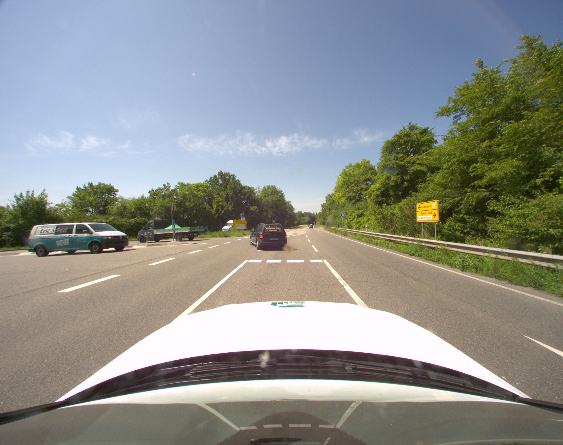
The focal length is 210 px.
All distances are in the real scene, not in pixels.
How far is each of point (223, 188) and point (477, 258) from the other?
55.1 m

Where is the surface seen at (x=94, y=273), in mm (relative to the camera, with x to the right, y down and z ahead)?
(-6048, 1618, 6669)

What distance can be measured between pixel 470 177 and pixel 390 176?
37.3ft

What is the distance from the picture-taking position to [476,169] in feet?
31.1

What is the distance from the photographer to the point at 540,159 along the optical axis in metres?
7.17

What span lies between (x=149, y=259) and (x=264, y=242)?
527 centimetres

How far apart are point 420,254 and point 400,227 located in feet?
20.0

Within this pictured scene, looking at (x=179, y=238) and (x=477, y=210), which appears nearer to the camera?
(x=477, y=210)

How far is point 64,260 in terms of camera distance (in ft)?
33.4

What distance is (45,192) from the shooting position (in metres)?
28.9

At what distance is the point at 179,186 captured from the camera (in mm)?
45763

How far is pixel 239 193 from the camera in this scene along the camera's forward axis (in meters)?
56.6

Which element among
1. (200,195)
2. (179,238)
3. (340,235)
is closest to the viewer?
(179,238)

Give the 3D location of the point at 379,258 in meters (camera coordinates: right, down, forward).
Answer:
(3.91, 1.52, 8.78)

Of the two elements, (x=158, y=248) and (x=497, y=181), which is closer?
(x=497, y=181)

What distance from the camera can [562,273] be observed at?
13.9 ft

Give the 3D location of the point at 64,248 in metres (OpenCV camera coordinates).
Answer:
(-13.28, 1.60, 12.64)

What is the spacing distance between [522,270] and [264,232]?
921 cm

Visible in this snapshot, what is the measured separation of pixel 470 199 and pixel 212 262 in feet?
37.6

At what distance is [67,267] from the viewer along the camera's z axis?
8.00 m

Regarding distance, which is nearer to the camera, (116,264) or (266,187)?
(116,264)

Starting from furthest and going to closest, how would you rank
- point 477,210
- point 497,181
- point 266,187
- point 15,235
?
point 266,187 > point 15,235 > point 477,210 > point 497,181

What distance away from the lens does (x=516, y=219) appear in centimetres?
669
